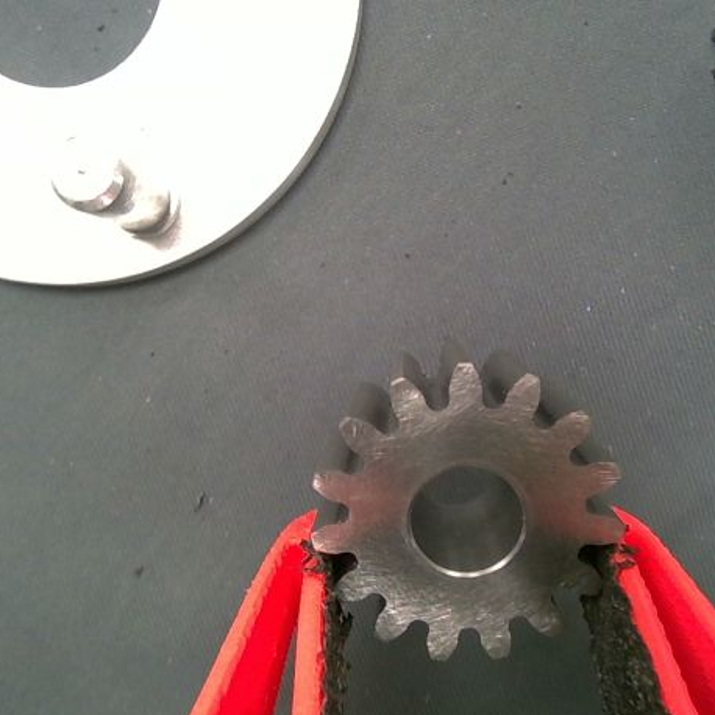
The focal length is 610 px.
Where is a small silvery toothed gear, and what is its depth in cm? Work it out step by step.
Location: (492, 495)
Opposite edges: (363, 406), (552, 595)
Apparent span = √((552 − 363)² + (595 − 406)²) = 267 px
True span ≈ 3.6 cm
Depth = focal length × true span / apparent span = 610 × 3.6 / 267 = 8.2 cm
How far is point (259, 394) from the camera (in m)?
0.145
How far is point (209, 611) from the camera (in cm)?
14.8
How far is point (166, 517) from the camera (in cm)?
14.6
